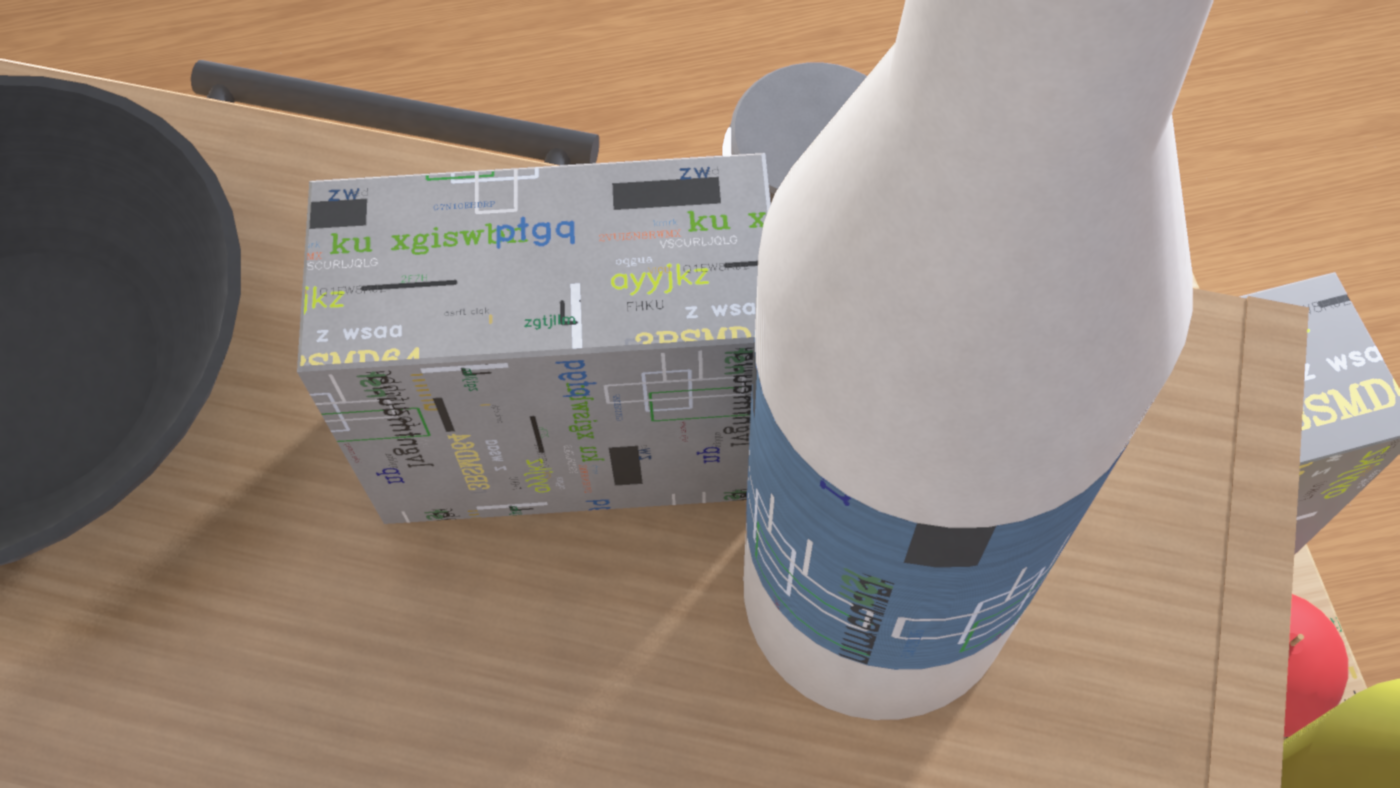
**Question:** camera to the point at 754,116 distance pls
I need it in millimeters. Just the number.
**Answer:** 673

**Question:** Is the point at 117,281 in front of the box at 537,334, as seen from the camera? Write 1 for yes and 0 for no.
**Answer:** 0

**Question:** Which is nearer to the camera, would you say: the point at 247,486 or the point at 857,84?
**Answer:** point at 247,486

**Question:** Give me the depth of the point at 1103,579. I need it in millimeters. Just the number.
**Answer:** 325

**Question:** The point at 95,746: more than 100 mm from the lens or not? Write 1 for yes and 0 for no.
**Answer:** 1

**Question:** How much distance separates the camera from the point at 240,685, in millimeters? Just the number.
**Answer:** 317

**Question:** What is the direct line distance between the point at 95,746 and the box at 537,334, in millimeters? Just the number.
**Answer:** 140

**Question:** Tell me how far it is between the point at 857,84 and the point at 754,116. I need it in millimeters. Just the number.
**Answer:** 52

